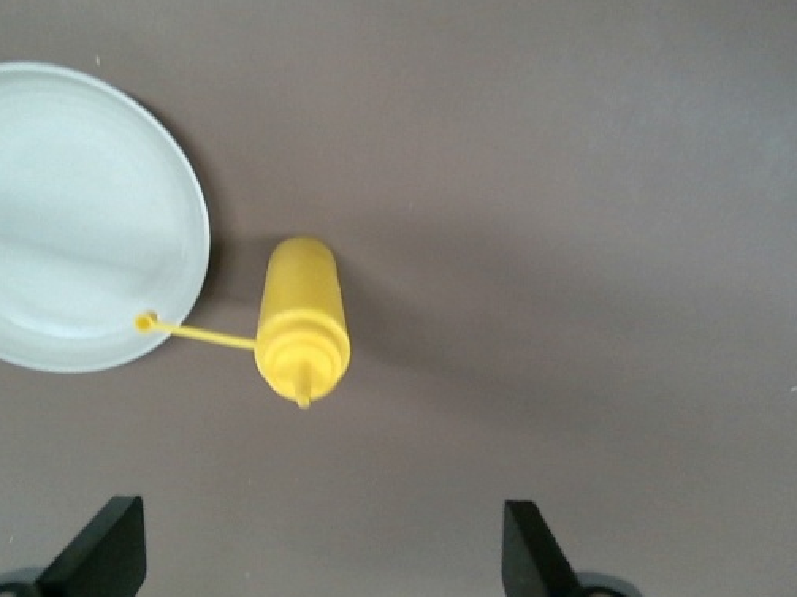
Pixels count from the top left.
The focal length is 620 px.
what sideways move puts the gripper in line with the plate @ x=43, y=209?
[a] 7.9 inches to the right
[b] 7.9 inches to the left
b
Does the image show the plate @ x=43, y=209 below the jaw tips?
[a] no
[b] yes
a
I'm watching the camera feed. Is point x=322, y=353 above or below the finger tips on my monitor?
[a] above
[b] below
a
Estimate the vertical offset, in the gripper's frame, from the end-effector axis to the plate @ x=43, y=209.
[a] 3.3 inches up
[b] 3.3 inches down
a
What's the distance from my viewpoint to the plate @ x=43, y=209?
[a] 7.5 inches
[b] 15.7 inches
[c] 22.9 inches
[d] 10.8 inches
b
